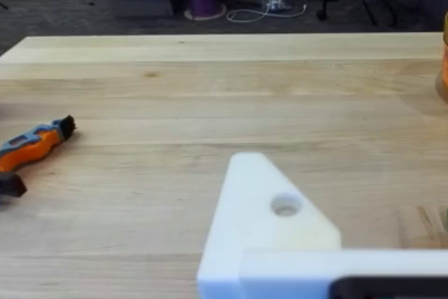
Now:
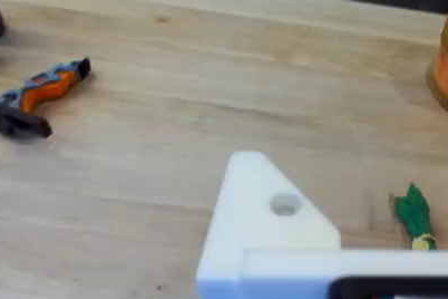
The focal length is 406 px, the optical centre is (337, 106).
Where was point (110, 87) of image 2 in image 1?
[96, 143]
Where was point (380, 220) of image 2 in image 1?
[414, 237]
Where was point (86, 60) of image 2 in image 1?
[69, 118]
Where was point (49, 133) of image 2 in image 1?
[23, 190]
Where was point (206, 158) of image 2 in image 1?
[204, 199]
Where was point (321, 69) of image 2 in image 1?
[322, 96]
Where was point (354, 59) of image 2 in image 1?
[357, 82]
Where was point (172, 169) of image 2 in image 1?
[164, 215]
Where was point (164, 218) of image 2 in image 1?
[156, 270]
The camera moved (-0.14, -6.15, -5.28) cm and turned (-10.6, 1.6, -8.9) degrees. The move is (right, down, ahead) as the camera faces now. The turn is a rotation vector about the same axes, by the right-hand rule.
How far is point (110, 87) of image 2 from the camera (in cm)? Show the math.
Same point in image 1: (96, 143)
Lens distortion: small
Corrected for the turn = (96, 143) rotated by (10.6, -1.6, 8.9) degrees = (81, 28)
Disparity in y = 28 − 87 = -59 px
Pixels from centre = 28 − 106 = -78 px
Depth = (focal length × move down − pixels from centre × move ahead) ÷ disparity = (406 × (-6.15) − (-78) × (-5.28)) ÷ (-59) = (-2496.9 − 411.84) ÷ (-59) = -2908.74 ÷ (-59) = 49.3 cm
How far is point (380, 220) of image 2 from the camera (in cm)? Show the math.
Same point in image 1: (414, 237)
Lens distortion: small
Corrected for the turn = (414, 237) rotated by (10.6, -1.6, 8.9) degrees = (385, 167)
Disparity in y = 167 − 220 = -53 px
Pixels from centre = 167 − 106 = 61 px
Depth = (focal length × move down − pixels from centre × move ahead) ÷ disparity = (406 × (-6.15) − 61 × (-5.28)) ÷ (-53) = (-2496.9 − (-322.08)) ÷ (-53) = -2174.82 ÷ (-53) = 41.0 cm
